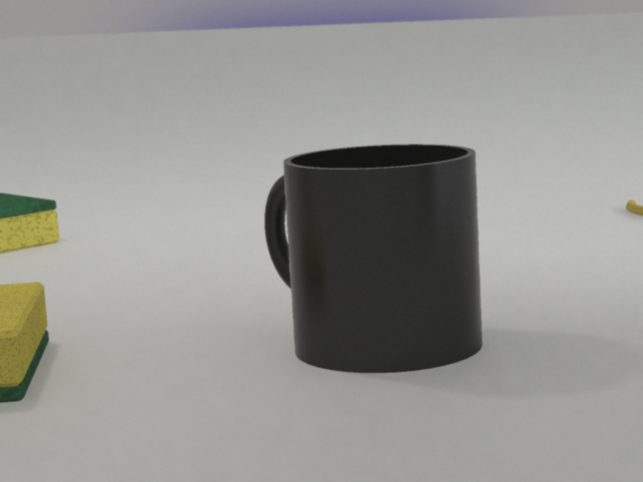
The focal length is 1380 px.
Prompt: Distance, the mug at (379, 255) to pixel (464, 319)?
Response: 48 mm

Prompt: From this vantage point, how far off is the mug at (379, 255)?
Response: 547 mm

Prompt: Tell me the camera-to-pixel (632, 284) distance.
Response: 687 mm

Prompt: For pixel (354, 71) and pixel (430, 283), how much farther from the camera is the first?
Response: 1949 mm

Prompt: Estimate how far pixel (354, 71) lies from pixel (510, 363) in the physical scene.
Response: 1975 mm

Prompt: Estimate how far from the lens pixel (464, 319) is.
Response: 566 mm

